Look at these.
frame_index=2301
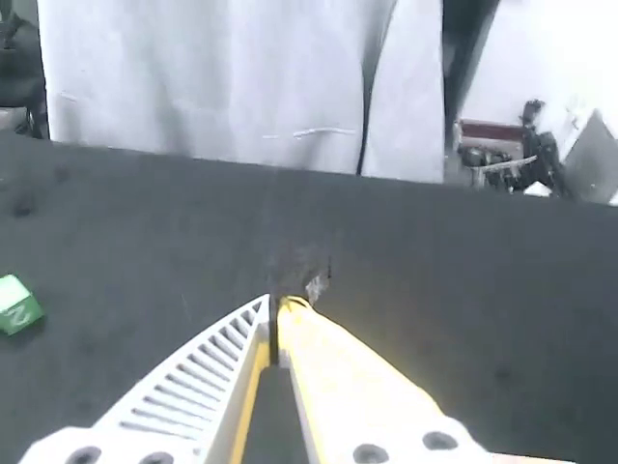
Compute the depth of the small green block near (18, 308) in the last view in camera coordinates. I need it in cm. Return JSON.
{"answer_cm": 37.4}
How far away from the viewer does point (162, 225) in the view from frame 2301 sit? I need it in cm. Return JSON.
{"answer_cm": 46.7}
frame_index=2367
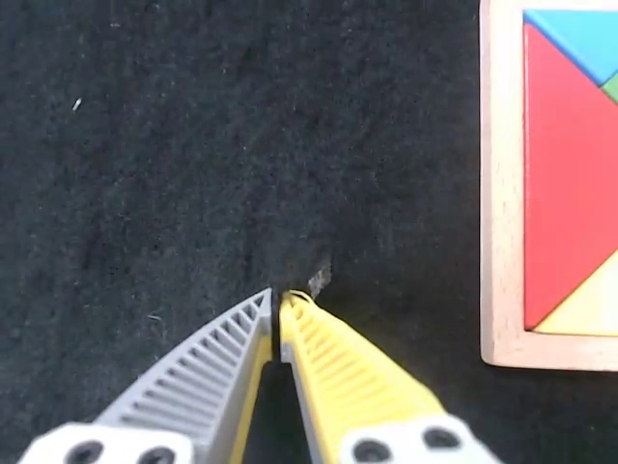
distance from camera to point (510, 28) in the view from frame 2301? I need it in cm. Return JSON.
{"answer_cm": 219.7}
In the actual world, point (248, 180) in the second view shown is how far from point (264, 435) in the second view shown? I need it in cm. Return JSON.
{"answer_cm": 7.9}
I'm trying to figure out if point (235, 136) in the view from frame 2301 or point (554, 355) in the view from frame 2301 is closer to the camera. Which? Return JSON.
{"answer": "point (554, 355) in the view from frame 2301"}
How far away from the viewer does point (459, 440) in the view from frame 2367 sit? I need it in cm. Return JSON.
{"answer_cm": 7.2}
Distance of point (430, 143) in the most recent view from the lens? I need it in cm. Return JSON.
{"answer_cm": 14.1}
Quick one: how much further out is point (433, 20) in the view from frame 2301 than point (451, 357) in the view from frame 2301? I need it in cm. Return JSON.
{"answer_cm": 23.9}
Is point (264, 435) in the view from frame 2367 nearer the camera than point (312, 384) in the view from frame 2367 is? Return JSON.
{"answer": false}
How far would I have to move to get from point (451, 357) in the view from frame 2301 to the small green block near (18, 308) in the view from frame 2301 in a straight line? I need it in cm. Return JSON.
{"answer_cm": 36.3}
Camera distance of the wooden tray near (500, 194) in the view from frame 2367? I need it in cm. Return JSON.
{"answer_cm": 13.4}
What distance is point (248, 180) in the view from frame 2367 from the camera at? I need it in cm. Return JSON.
{"answer_cm": 14.2}
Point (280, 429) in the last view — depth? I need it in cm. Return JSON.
{"answer_cm": 13.2}
